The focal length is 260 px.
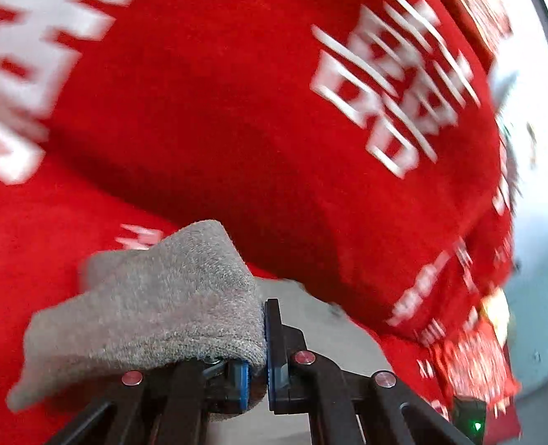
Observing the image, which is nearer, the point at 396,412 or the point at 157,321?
the point at 396,412

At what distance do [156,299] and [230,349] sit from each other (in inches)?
1.85

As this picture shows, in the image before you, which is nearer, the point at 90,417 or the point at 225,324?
the point at 90,417

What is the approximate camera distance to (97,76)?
23.3cm

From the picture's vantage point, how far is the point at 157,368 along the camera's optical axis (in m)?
0.077

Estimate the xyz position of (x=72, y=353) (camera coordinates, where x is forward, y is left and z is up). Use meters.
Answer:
(0.079, 0.092, -0.059)

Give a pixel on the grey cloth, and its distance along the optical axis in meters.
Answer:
(158, 310), 0.099 meters

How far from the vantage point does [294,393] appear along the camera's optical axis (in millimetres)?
66

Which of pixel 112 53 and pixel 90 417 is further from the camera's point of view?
pixel 112 53

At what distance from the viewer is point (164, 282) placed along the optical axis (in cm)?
11.2

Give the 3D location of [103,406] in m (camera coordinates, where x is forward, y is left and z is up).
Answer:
(0.046, 0.048, -0.052)

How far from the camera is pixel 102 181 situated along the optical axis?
28.1 centimetres

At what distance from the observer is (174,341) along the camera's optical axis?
8.0cm

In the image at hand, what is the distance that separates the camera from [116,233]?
0.806 ft

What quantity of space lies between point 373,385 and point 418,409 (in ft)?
0.056

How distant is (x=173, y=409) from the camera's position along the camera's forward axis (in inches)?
2.00

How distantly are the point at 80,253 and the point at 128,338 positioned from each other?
0.176 m

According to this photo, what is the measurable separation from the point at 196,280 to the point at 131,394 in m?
0.063
